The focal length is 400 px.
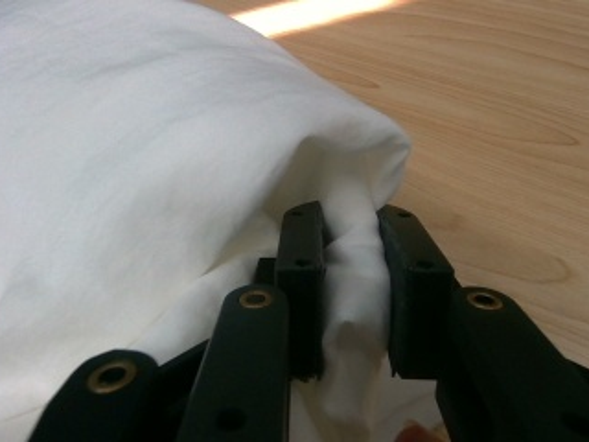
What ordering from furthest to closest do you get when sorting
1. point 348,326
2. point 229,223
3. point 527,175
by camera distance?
point 527,175, point 229,223, point 348,326

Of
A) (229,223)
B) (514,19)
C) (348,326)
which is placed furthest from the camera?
(514,19)

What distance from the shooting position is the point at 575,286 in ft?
0.452

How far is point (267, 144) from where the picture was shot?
0.100 metres

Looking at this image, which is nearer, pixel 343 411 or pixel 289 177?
pixel 343 411

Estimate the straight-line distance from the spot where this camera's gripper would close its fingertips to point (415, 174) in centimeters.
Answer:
8.3

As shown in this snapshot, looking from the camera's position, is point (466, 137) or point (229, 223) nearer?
point (229, 223)

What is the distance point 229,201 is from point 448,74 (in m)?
0.165

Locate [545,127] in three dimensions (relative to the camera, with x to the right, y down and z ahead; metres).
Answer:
(0.114, -0.042, 0.177)

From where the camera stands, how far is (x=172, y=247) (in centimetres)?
10.2

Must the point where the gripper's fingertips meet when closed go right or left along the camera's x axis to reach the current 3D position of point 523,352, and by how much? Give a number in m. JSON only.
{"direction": "right", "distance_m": 0.021}

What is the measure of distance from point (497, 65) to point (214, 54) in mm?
152

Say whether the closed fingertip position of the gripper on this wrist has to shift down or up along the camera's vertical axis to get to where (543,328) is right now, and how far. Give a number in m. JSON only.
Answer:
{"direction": "down", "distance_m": 0.030}

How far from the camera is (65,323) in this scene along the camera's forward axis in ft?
0.350

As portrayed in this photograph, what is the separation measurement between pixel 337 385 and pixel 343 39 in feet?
0.727

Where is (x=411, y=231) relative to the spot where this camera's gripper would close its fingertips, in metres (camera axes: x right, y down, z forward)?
(0.014, -0.004, -0.022)

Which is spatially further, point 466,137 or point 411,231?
point 466,137

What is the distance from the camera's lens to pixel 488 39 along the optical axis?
0.219 m

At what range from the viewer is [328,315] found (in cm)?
7.9

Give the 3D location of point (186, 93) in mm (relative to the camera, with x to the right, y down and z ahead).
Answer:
(-33, -39, 122)

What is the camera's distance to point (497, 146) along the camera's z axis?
0.583 feet

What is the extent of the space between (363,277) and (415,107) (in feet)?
0.467

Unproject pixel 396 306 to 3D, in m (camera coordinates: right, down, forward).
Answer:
(0.020, 0.017, 0.078)

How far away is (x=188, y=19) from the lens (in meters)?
0.160

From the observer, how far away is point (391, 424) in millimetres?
113

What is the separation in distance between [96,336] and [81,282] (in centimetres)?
1.4
